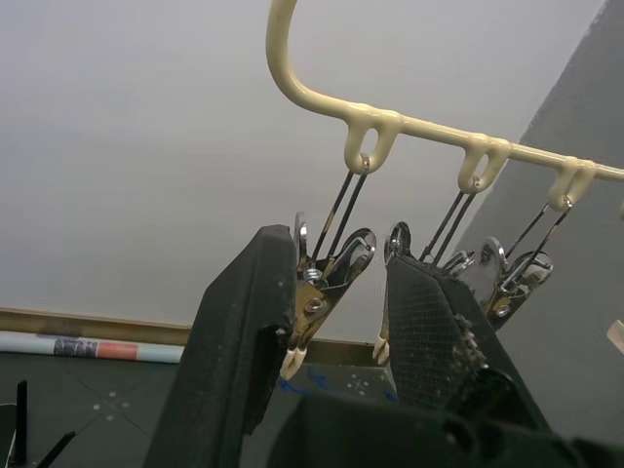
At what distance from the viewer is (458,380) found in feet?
0.207

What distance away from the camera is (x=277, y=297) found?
0.226ft

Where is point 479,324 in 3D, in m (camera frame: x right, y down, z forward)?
(0.031, 0.016, 0.069)

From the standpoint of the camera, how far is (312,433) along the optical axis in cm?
4.3

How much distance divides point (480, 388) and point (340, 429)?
0.030 m

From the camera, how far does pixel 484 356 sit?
2.45 inches

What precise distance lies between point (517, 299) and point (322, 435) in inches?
7.88

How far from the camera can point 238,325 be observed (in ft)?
0.204

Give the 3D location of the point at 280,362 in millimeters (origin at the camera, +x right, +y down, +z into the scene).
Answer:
(-5, 22, 66)

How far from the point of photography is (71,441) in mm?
723

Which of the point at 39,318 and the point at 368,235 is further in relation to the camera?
the point at 39,318

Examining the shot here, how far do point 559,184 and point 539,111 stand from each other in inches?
30.21

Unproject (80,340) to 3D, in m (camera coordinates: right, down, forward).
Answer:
(-0.529, 0.248, 0.872)

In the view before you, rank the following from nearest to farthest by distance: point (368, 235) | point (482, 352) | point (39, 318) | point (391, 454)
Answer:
point (391, 454) → point (482, 352) → point (368, 235) → point (39, 318)

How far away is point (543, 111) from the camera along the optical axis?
832mm

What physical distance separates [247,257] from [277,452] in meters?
0.039

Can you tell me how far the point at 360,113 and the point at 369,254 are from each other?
0.202 feet

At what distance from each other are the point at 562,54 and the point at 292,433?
1.033 m

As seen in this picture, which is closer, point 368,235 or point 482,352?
point 482,352

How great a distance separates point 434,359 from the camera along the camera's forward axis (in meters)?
0.070

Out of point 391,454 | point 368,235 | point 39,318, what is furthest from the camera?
point 39,318

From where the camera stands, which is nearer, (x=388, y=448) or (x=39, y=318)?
(x=388, y=448)

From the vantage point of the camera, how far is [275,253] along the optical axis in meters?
0.079
